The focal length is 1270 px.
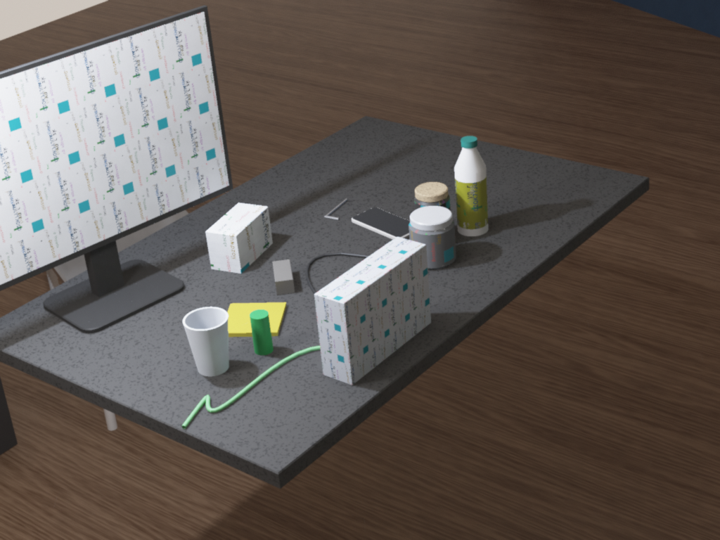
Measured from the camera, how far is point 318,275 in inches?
92.21

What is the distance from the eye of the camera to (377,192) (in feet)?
8.649

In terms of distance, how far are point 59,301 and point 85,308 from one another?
2.43 inches

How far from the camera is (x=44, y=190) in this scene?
2.155 metres

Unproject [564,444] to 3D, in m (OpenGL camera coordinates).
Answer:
(0.543, -0.463, -3.380)

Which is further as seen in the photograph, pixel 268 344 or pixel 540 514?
pixel 540 514

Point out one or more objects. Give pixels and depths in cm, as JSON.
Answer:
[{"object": "monitor", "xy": [108, 160], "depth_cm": 222.7}, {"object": "cup", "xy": [209, 339], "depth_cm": 202.7}]

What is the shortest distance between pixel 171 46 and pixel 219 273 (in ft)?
1.406

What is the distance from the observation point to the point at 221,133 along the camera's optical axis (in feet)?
7.816

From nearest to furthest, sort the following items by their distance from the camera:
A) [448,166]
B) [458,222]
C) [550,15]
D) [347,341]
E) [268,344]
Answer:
[347,341] → [268,344] → [458,222] → [448,166] → [550,15]

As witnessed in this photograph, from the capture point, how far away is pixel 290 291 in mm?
2287

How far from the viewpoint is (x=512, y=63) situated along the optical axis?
5.980 m

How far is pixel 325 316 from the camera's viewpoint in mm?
1980

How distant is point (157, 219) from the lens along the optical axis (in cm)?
234.1

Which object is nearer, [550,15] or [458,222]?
[458,222]

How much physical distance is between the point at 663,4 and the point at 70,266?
3891mm

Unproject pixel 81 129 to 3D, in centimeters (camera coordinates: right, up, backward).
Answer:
(-47.6, 23.9, -216.9)

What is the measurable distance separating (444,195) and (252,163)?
9.548 feet
